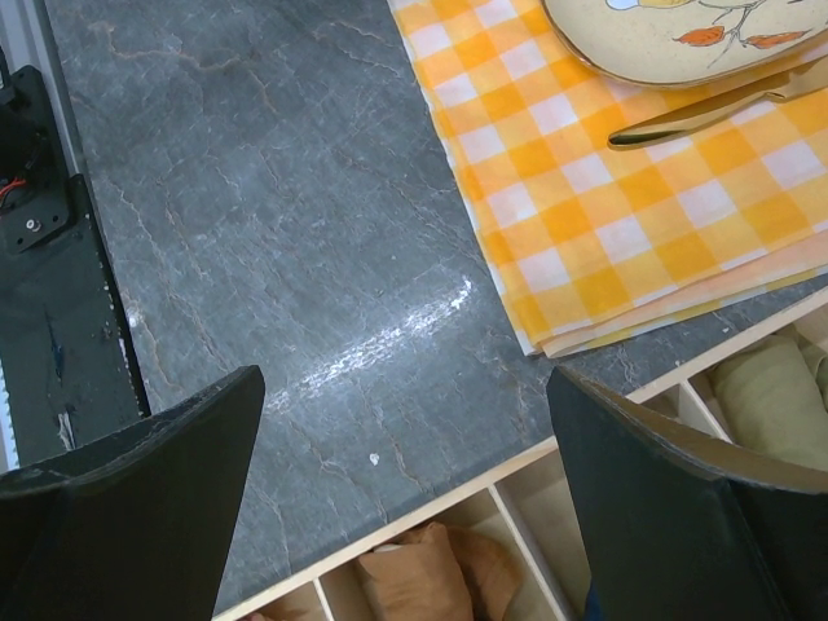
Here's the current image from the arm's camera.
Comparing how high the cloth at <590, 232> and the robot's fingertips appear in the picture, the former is higher.
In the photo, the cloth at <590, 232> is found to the right of the gripper.
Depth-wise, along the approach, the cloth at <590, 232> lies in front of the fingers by 16.2 cm.
